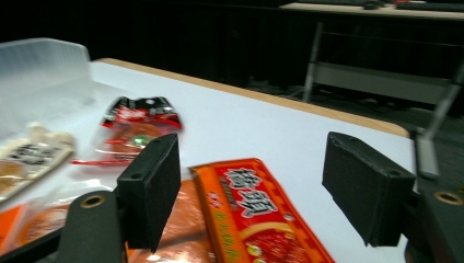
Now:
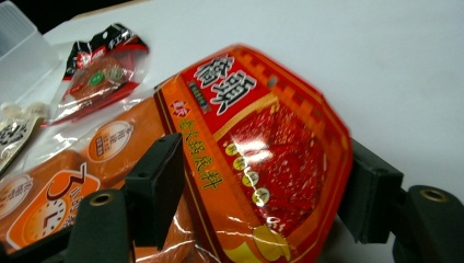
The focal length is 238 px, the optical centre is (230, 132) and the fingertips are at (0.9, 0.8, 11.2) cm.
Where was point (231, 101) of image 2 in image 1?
[255, 211]
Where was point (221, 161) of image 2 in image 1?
[245, 258]
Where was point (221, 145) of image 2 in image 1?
[245, 243]
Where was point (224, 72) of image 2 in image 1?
[251, 186]
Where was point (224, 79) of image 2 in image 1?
[251, 191]
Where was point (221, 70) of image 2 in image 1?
[249, 183]
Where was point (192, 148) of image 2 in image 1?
[223, 239]
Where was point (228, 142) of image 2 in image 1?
[251, 243]
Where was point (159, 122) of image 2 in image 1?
[197, 206]
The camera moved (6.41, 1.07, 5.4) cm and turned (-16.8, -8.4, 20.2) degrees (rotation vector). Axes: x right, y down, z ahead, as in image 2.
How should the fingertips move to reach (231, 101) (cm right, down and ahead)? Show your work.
Match in image 1: (255, 211)
Lens distortion: small
Corrected for the turn = (255, 211) rotated by (16.8, 8.4, -20.2) degrees = (302, 122)
Shift in x = 302 - 231 = 71 px
Pixels from centre = 302 - 230 = 72 px
Depth = (focal length * move right - pixels from centre * move ahead) / shift = (238 * 6.41 - 72 * 5.4) / 71 = (1525.58 - 388.8) / 71 = 1136.78 / 71 = 16.0 cm
Right of the camera = (x - centre x) * depth / focal length = (231 - 230) * 16.0 / 238 = 0.1 cm
Down from the camera = (y - centre y) * depth / focal length = (101 - 132) * 16.0 / 238 = -2.1 cm
Offset = (right, down, depth) - fingertips = (0.1, -2.1, 16.0) - (0.9, 0.8, 11.2) = (-0.8, -2.9, 4.8) cm
Would the fingertips close on that exact spot? no
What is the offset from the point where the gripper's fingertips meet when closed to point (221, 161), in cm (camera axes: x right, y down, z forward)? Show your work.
Match in image 1: (245, 258)
Lens distortion: small
Corrected for the turn = (245, 258) rotated by (16.8, 8.4, -20.2) degrees = (305, 165)
Shift in x = 305 - 221 = 84 px
Pixels from centre = 305 - 230 = 75 px
Depth = (focal length * move right - pixels from centre * move ahead) / shift = (238 * 6.41 - 75 * 5.4) / 84 = (1525.58 - 405) / 84 = 1120.58 / 84 = 13.3 cm
Right of the camera = (x - centre x) * depth / focal length = (221 - 230) * 13.3 / 238 = -0.5 cm
Down from the camera = (y - centre y) * depth / focal length = (161 - 132) * 13.3 / 238 = 1.6 cm
Offset = (right, down, depth) - fingertips = (-0.5, 1.6, 13.3) - (0.9, 0.8, 11.2) = (-1.4, 0.8, 2.1) cm
Would the fingertips close on that exact spot? no
